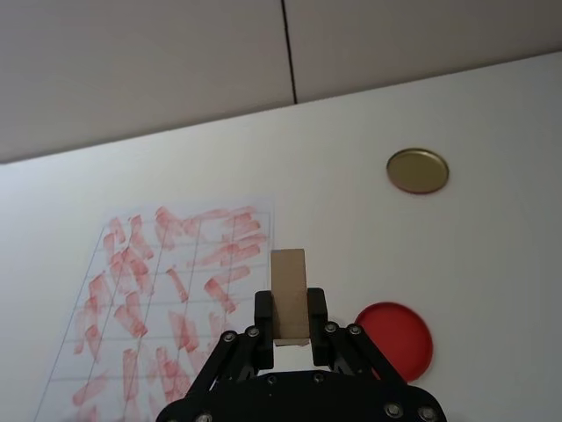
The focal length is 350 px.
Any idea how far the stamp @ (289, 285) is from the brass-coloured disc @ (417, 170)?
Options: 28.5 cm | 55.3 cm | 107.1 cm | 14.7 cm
28.5 cm
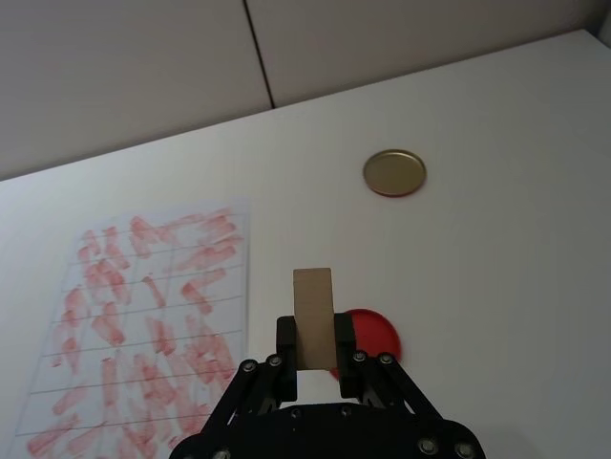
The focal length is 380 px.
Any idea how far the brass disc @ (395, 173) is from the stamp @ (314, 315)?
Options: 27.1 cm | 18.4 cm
27.1 cm
